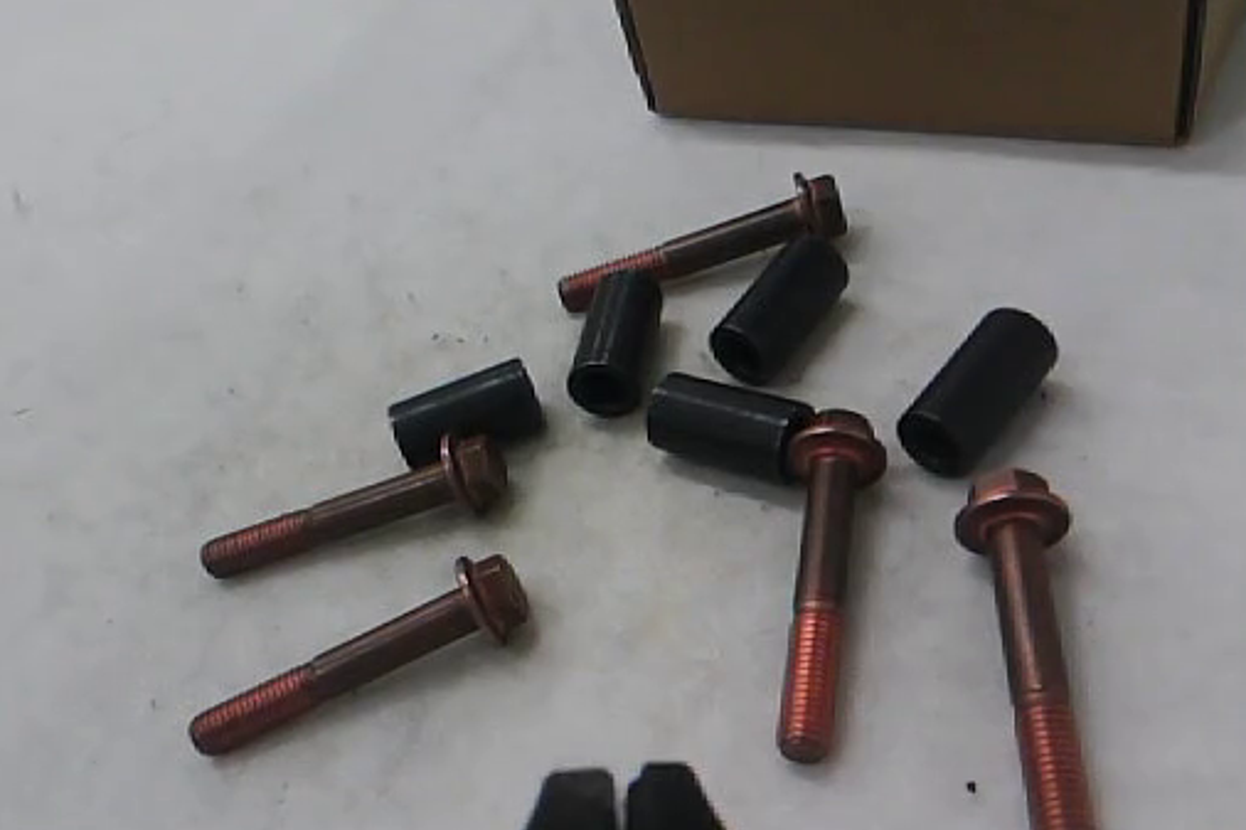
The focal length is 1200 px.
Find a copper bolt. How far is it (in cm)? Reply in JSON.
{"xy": [813, 213], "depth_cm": 29.1}
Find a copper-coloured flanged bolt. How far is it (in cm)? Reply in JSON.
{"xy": [469, 474], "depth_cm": 26.5}
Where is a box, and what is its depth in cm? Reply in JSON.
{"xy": [1015, 65], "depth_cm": 30.0}
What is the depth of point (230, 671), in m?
0.264
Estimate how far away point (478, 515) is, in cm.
27.4
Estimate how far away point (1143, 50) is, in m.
0.282
